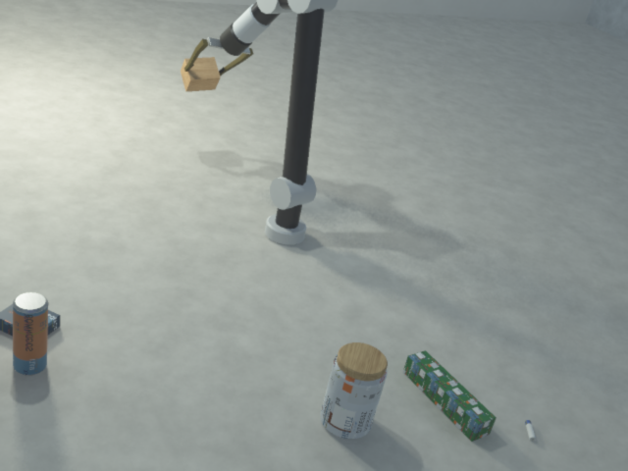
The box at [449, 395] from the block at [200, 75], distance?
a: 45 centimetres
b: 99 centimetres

b

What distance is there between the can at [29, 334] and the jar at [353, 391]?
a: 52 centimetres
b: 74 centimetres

a

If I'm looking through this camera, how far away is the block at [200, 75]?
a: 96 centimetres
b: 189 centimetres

b

